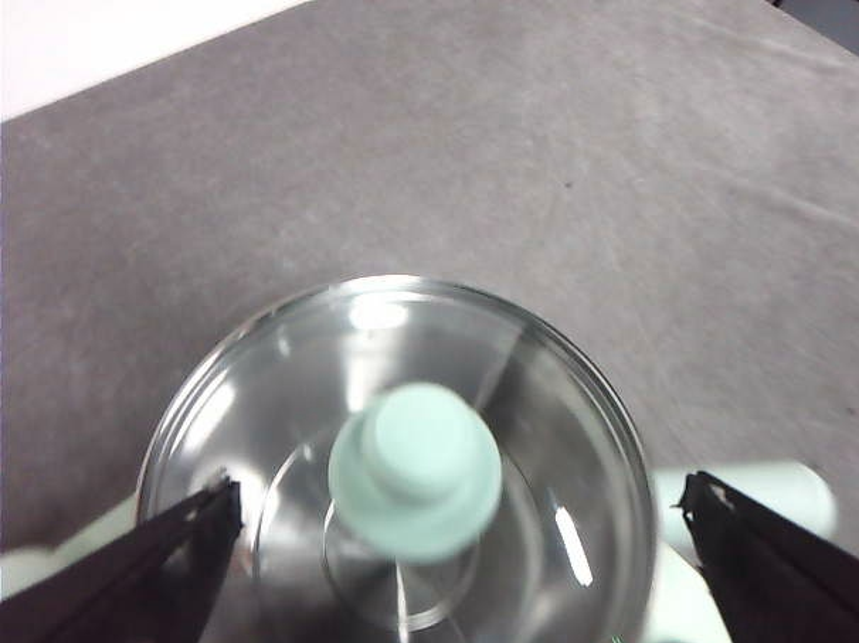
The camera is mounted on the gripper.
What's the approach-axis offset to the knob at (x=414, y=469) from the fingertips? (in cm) That'd be 3.8 cm.
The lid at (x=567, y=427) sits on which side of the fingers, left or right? Right, that's it.
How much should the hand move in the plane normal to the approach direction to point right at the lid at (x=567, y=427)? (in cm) Move 3.6 cm to the right and 3.9 cm down.
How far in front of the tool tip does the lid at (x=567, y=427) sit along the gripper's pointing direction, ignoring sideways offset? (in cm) Approx. 10.0 cm.
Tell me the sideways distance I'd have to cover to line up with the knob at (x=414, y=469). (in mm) Should be 14 mm to the left.
